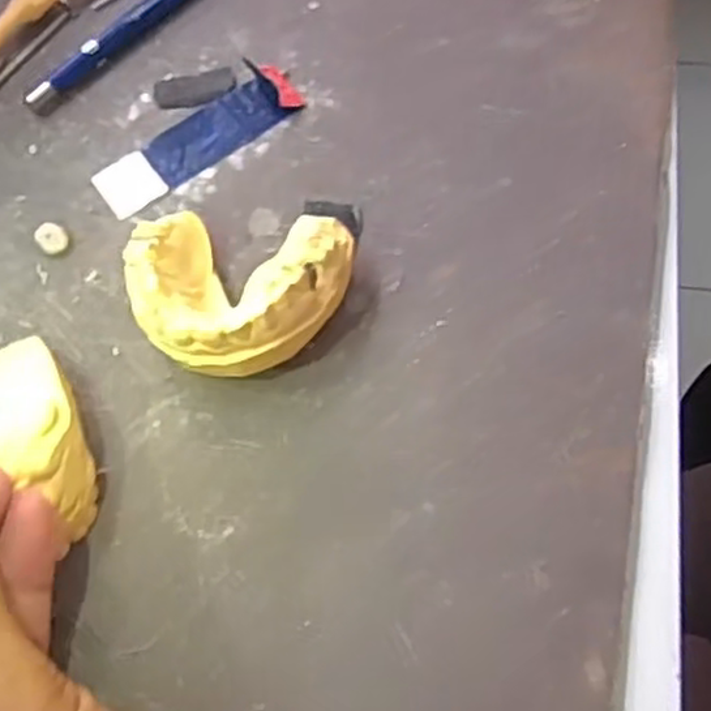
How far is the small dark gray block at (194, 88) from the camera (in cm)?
32.0
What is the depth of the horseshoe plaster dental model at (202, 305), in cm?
26.0
